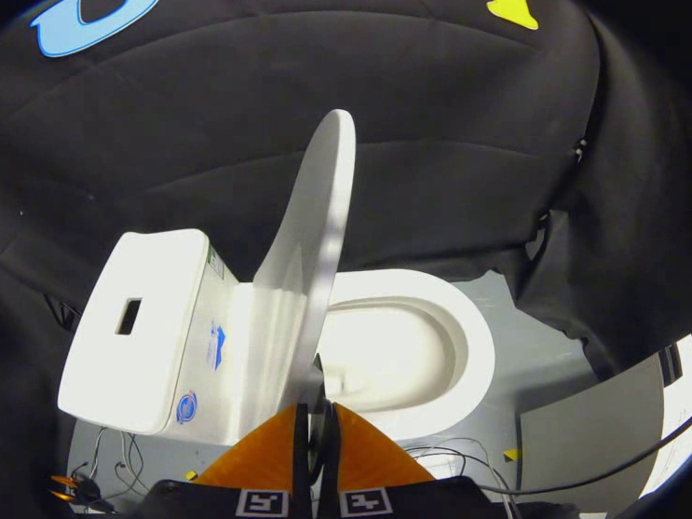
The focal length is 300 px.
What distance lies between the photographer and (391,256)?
3.278 ft

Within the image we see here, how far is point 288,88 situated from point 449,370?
0.703m

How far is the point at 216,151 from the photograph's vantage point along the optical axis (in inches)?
21.97

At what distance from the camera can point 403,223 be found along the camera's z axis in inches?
34.50

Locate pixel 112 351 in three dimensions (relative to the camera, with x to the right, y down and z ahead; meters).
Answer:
(-0.317, 0.137, 0.309)

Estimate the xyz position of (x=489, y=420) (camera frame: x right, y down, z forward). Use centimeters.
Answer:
(47.3, 55.8, 76.0)

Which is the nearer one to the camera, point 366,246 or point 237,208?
point 237,208

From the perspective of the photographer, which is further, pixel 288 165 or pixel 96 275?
pixel 96 275

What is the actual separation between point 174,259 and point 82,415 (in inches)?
12.59

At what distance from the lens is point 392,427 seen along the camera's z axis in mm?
433

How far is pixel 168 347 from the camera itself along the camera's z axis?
1.092 ft

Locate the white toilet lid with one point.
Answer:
[307,259]

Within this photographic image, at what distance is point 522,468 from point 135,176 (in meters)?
1.408

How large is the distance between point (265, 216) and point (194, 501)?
744 mm

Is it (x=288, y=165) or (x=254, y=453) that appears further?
(x=288, y=165)

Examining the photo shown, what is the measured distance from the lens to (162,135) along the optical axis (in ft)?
1.585

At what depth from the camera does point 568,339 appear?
0.925 meters

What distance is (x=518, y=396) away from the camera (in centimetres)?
80.4
